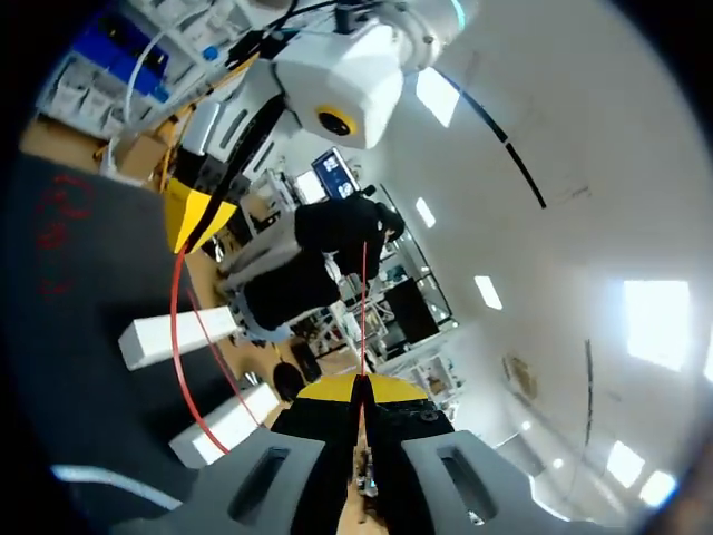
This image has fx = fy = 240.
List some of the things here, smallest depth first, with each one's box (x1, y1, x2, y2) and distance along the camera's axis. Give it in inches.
computer monitor: [384, 279, 440, 343]; 89.0 in
computer monitor: [312, 147, 359, 198]; 94.2 in
computer monitor: [295, 169, 326, 204]; 97.7 in
white storage shelf: [389, 354, 462, 407]; 169.4 in

